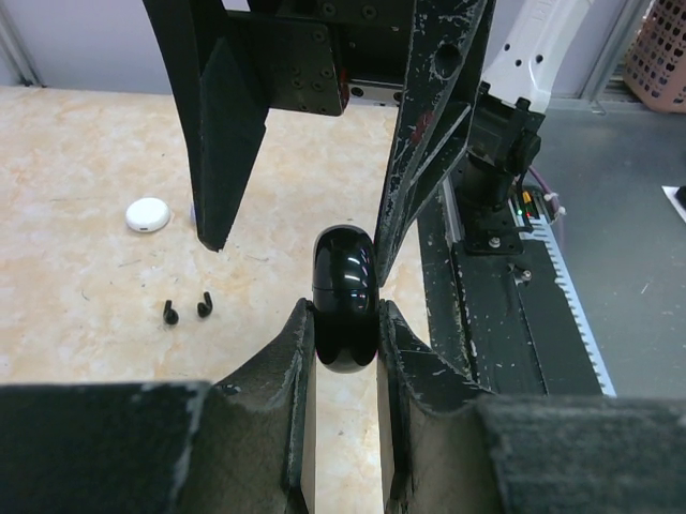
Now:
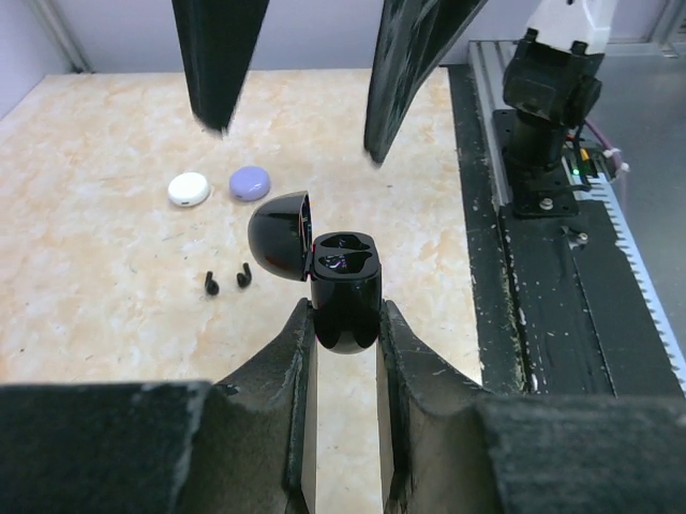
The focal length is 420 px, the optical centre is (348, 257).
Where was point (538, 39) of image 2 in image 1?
[490, 91]
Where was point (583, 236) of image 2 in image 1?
[527, 273]
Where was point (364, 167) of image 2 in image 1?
[326, 200]
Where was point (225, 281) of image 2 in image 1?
[185, 310]
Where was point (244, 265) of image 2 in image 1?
[205, 294]
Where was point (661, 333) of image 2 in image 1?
[594, 364]
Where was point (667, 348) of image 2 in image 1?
[599, 378]
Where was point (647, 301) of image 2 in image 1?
[582, 334]
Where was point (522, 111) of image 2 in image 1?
[472, 155]
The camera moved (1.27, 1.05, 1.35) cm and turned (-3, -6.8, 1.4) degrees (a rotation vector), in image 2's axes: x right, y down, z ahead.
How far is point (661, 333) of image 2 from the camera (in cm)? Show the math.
In image 1: (594, 364)
Lens distortion: small
Without the rotation = (594, 364) rotated by (3, 6.8, -1.4) degrees = (665, 342)
Shift in y = 342 - 333 = 9 px, too small to triangulate
Depth: about 36.5 cm
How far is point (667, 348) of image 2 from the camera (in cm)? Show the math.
In image 1: (599, 378)
Lens distortion: small
Without the rotation = (599, 378) rotated by (3, 6.8, -1.4) degrees = (671, 356)
Shift in y = 356 - 348 = 8 px, too small to triangulate
Depth: about 35.7 cm
